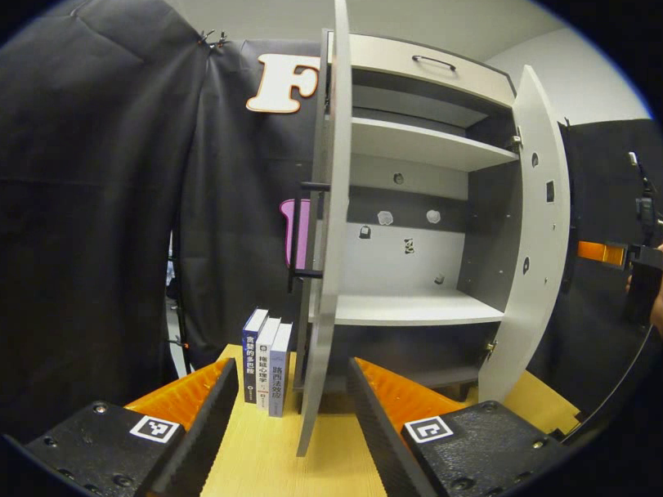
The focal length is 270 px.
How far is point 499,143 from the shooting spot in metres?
0.553

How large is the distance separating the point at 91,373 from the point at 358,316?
0.614 metres

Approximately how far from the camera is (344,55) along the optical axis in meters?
0.201

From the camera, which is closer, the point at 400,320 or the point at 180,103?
the point at 400,320

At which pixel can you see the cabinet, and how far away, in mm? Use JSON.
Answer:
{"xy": [418, 195], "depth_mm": 755}

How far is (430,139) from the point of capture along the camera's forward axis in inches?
20.29

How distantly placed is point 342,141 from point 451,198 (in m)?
0.676

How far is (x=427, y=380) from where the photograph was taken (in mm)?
553

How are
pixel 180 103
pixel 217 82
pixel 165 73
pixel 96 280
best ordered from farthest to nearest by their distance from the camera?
pixel 217 82 → pixel 180 103 → pixel 165 73 → pixel 96 280

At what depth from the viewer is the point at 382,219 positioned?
0.753 meters

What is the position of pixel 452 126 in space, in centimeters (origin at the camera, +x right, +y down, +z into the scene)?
(42.1, -45.4, 72.0)

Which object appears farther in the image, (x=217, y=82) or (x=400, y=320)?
(x=217, y=82)

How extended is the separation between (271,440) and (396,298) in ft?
1.693

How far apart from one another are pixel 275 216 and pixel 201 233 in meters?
0.244

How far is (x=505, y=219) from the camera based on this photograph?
0.567m

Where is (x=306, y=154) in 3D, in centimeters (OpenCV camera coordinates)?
(-7.1, -32.6, 75.3)

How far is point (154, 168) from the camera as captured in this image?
0.530 m

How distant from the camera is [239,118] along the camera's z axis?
2.362ft
